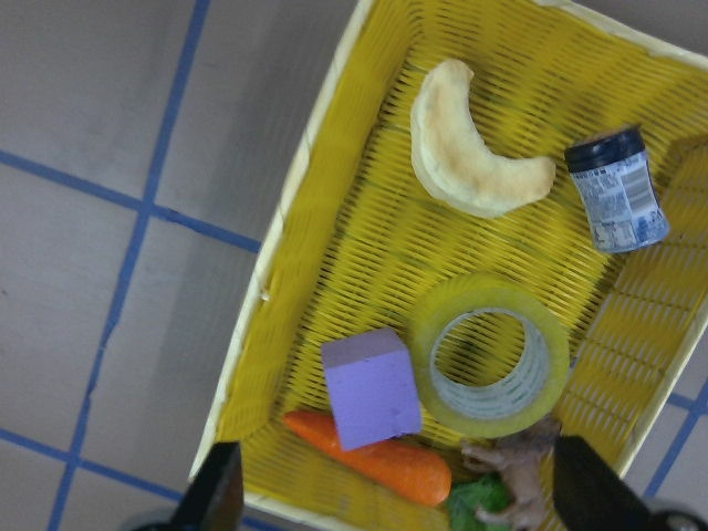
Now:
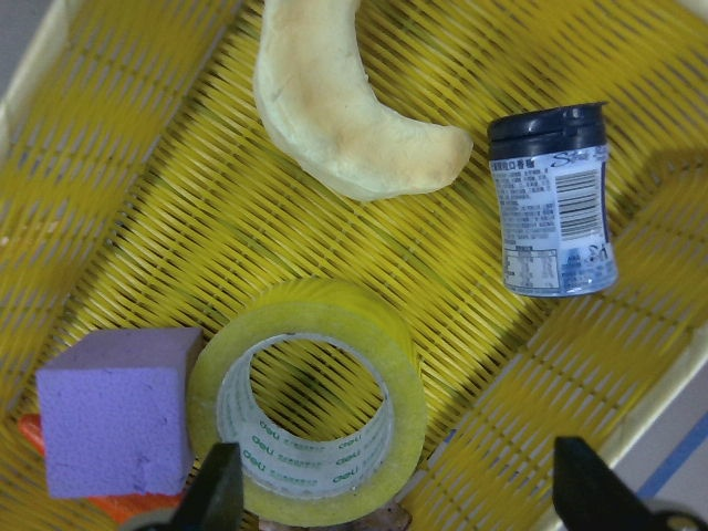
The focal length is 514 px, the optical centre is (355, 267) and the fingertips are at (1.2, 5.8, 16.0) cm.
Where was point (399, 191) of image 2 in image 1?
[517, 206]
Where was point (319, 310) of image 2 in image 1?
[486, 292]
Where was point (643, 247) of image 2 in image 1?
[679, 204]
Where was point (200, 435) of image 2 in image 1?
[423, 391]
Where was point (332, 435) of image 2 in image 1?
[491, 380]
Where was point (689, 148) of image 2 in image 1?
[696, 135]
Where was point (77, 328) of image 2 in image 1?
[307, 346]
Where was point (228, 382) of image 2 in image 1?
[433, 353]
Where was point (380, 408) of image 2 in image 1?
[525, 352]
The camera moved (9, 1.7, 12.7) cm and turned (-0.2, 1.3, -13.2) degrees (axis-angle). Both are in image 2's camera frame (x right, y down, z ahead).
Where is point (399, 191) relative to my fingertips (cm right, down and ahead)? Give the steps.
Same point in image 1: (517, 206)
Lens distortion: small
Without the rotation = (517, 206) rotated by (0.2, -1.3, 13.2) degrees = (514, 242)
Disparity in x = 514 - 399 = 115 px
Pixels from centre = 514 - 355 = 159 px
Depth = (focal length * move right - pixels from centre * move ahead) / disparity = (514 * 9 - 159 * 12.7) / 115 = (4626 - 2019.3) / 115 = 2606.7 / 115 = 22.7 cm
Right of the camera = (x - centre x) * depth / focal length = (399 - 355) * 22.7 / 514 = 1.9 cm
Down from the camera = (y - centre y) * depth / focal length = (191 - 267) * 22.7 / 514 = -3.4 cm
From the fingertips = (right, down, depth) - fingertips = (1.9, -3.4, 22.7) - (1.2, 5.8, 16.0) = (0.7, -9.2, 6.7) cm
Between the fingers? no
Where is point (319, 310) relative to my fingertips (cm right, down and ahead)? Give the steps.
Same point in image 1: (486, 292)
Lens distortion: small
Without the rotation = (486, 292) rotated by (0.2, -1.3, 13.2) degrees = (465, 318)
Disparity in x = 465 - 319 = 146 px
Pixels from centre = 465 - 355 = 110 px
Depth = (focal length * move right - pixels from centre * move ahead) / disparity = (514 * 9 - 110 * 12.7) / 146 = (4626 - 1397) / 146 = 3229 / 146 = 22.1 cm
Right of the camera = (x - centre x) * depth / focal length = (319 - 355) * 22.1 / 514 = -1.5 cm
Down from the camera = (y - centre y) * depth / focal length = (310 - 267) * 22.1 / 514 = 1.8 cm
From the fingertips = (right, down, depth) - fingertips = (-1.5, 1.8, 22.1) - (1.2, 5.8, 16.0) = (-2.7, -4.0, 6.1) cm
Between the fingers? no
